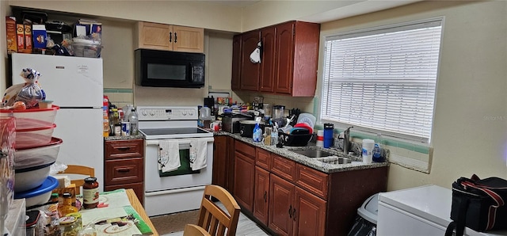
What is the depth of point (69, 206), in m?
1.53
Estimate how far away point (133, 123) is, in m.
3.75
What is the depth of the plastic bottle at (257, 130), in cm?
345.1
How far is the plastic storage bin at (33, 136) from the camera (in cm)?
102.1
